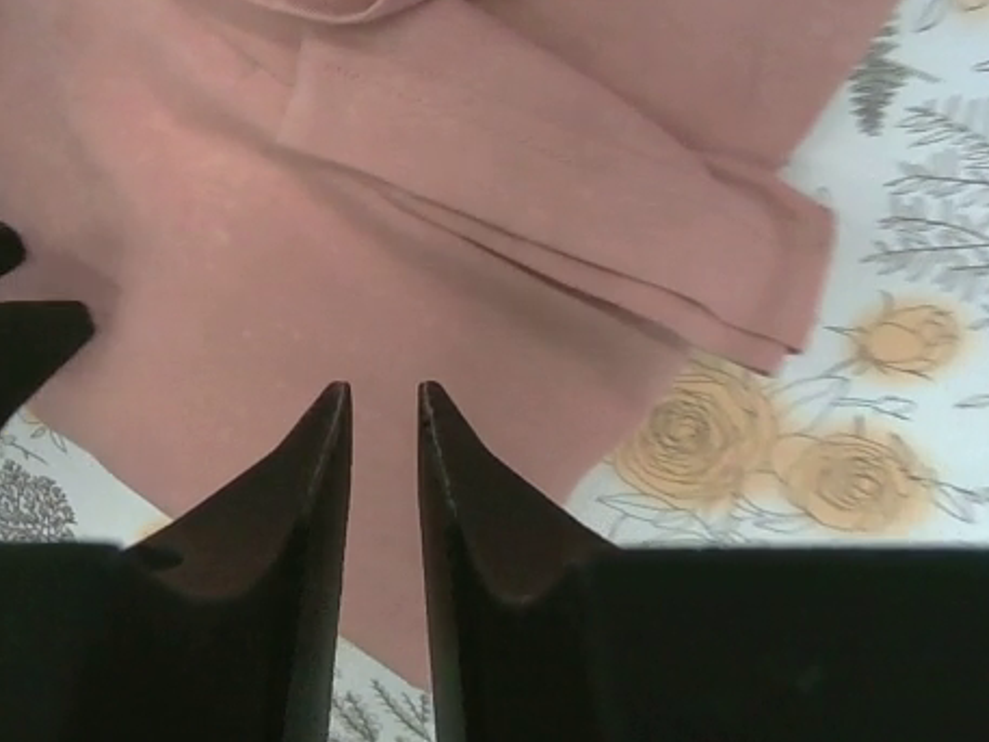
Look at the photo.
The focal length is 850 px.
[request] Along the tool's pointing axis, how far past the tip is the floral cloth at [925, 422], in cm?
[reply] Approximately 2.6 cm.
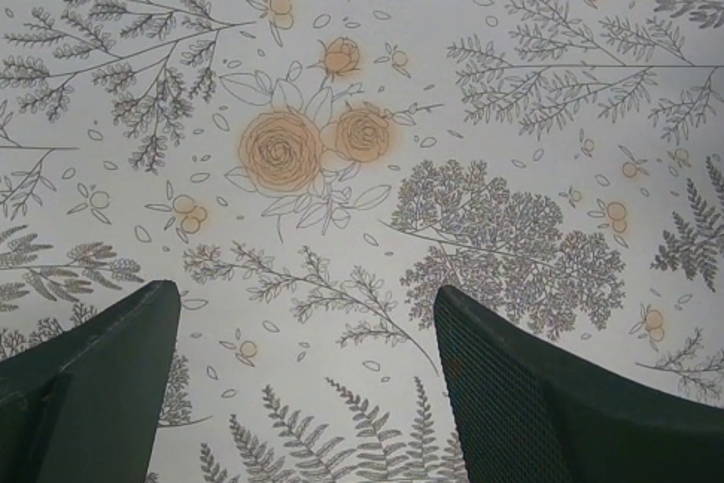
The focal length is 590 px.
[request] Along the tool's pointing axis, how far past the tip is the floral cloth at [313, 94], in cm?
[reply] Approximately 14.6 cm.
